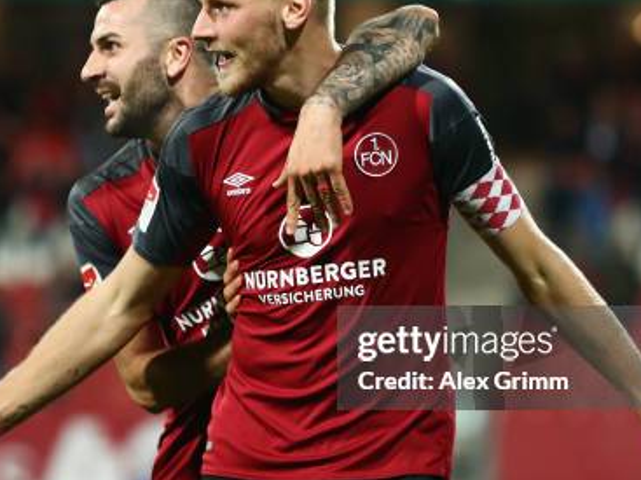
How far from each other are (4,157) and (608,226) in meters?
6.49

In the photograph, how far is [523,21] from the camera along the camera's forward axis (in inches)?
1840

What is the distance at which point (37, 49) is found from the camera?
45834mm

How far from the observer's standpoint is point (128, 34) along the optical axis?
10.5 meters

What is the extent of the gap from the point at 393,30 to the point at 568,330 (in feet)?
3.04

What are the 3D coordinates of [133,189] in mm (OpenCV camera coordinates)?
(-567, -154, 10701)

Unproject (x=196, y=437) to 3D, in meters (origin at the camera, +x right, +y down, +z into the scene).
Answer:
(-0.36, 0.58, 10.35)

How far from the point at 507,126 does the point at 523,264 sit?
3219cm

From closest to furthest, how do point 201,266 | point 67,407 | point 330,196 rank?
point 330,196 → point 201,266 → point 67,407

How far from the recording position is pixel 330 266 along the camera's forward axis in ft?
27.4

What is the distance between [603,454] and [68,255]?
512 inches

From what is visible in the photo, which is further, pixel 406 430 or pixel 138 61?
pixel 138 61

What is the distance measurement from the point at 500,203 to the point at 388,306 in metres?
0.38

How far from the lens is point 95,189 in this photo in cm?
1077

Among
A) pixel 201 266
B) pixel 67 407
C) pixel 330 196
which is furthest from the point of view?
pixel 67 407

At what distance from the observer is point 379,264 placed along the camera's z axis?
8341 millimetres

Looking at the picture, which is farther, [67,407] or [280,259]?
[67,407]

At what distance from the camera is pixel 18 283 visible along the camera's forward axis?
3447 cm

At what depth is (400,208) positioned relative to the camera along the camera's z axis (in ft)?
27.4

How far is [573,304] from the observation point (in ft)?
28.0

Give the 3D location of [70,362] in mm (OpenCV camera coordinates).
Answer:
(-634, 311, 8949)

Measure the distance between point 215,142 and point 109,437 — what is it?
48.8ft

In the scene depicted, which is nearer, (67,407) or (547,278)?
(547,278)
